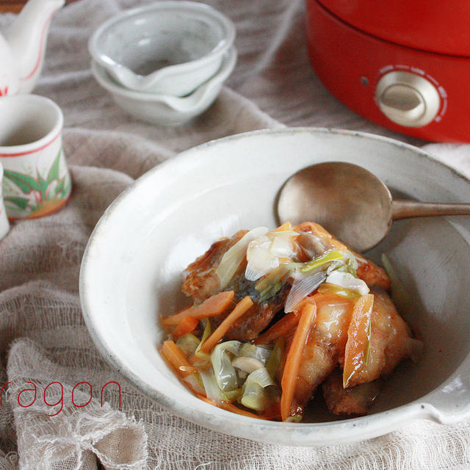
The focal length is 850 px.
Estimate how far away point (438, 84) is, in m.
0.541
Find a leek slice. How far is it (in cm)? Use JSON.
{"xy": [236, 256], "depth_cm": 45.2}
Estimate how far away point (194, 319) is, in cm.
44.7
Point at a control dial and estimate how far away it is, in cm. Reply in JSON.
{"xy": [407, 98], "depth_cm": 55.2}
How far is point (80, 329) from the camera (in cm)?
50.1
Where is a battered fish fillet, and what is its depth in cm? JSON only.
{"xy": [333, 352], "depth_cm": 42.4}
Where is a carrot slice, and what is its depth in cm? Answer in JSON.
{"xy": [295, 359], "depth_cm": 41.4}
